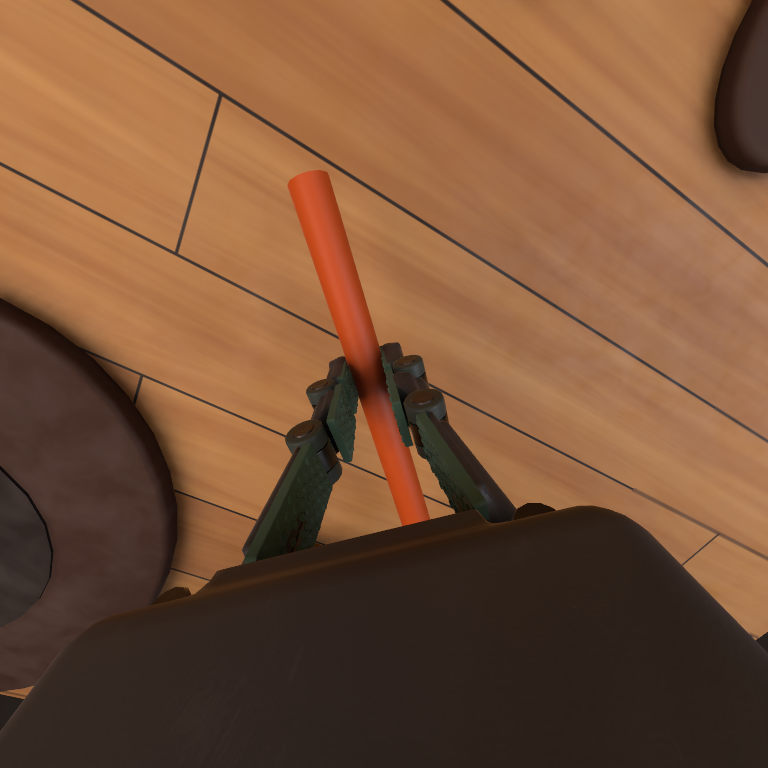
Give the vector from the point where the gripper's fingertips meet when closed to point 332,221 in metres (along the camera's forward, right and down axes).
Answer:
(-0.025, -0.017, -0.080)

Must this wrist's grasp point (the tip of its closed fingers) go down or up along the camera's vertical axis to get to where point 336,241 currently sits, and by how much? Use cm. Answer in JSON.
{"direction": "up", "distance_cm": 7.1}

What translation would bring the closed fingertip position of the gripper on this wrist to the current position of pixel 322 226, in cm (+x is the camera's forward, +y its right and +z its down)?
(-2.6, -2.2, -7.7)

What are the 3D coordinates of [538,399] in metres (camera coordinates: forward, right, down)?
(0.272, 0.146, 0.015)

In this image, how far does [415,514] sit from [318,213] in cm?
19.3

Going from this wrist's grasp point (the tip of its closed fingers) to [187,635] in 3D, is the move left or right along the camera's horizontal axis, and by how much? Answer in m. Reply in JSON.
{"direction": "left", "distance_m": 0.019}

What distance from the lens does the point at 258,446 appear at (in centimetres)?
27.9

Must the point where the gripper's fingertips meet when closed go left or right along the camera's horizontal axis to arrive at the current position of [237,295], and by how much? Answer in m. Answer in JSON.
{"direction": "left", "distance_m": 0.110}

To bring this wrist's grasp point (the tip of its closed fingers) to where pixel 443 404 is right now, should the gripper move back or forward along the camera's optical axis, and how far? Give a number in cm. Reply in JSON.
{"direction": "back", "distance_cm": 6.2}

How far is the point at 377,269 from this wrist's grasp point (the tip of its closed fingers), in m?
0.107

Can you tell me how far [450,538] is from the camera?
0.145 feet

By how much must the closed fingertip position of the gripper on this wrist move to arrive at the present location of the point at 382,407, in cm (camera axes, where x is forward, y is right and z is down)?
(0.5, 0.8, 1.6)

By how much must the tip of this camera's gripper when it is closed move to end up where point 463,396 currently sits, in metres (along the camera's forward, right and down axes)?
(0.098, 0.083, 0.014)

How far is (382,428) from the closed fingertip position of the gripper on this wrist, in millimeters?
32

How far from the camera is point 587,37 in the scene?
186 mm

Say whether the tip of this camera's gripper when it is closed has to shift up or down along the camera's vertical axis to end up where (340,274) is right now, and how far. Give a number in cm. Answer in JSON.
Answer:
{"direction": "up", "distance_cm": 5.6}

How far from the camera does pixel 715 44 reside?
189 millimetres

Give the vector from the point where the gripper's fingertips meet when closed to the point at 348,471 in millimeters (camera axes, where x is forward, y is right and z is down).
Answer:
(122, -28, 91)
